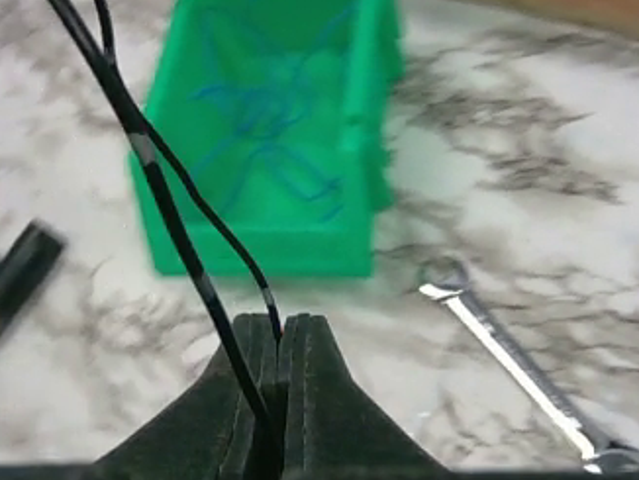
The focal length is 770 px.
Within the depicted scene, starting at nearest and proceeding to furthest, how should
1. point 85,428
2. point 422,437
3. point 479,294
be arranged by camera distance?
point 422,437
point 479,294
point 85,428

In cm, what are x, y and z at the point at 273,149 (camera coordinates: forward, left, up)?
(46.0, 2.7, 5.4)

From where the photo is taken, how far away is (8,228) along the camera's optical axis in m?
0.50

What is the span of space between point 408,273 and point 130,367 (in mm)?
161

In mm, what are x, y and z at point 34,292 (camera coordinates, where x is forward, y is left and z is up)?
(465, 173, -32)

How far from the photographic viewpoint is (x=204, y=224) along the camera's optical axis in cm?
40.0

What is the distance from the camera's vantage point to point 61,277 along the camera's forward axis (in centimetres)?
46.5

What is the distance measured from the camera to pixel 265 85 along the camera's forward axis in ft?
1.59

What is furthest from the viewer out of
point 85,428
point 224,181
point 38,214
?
point 38,214

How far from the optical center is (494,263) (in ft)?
1.29

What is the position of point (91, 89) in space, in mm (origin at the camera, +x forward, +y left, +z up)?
(537, 160, 106)

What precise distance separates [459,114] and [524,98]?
1.46 inches

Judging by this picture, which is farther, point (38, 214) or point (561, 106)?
point (38, 214)

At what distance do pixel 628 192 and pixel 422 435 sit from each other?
161mm

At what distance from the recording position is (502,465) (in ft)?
1.14

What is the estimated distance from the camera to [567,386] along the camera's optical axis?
0.35m

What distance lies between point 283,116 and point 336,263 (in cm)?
13.0

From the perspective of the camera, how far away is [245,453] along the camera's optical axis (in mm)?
82

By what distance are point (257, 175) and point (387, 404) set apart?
159 mm

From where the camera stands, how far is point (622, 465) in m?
0.33

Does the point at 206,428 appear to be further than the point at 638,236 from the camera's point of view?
No

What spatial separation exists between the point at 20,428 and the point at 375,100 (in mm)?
264

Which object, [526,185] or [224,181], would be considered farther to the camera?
[224,181]
